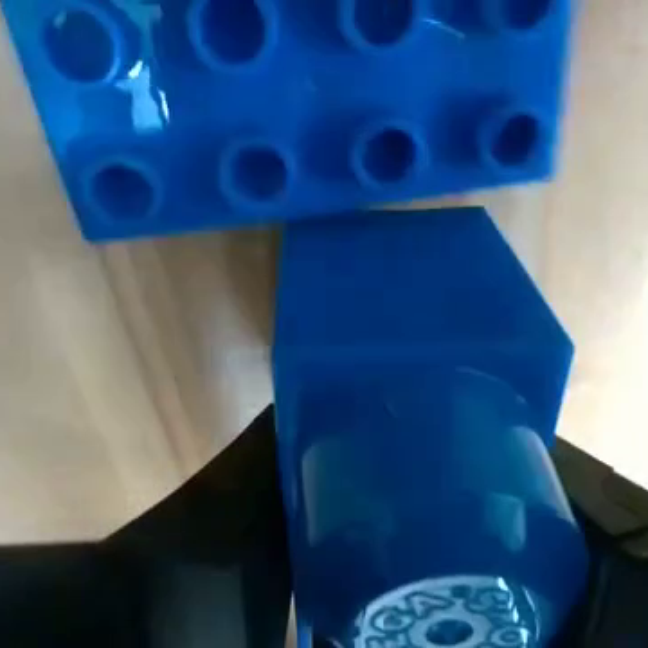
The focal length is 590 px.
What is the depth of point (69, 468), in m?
0.134
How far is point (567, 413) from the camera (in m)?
0.148
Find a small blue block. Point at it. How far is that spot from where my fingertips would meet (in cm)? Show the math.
Where the fingertips would meet: pixel (393, 425), depth ~ 10.9 cm
Small blue block: pixel (240, 110), depth ~ 6.9 cm
Ahead = object depth - fingertip depth = 6.9 - 10.9 = -4.0 cm
Right of the fingertips ~ -2.2 cm
Down from the fingertips ~ -4.4 cm
Straight-line distance = sqrt(ahead**2 + right**2 + down**2) = sqrt((-4.0)**2 + (-2.2)**2 + (-4.4)**2) = 6.3 cm
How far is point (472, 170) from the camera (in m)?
0.079
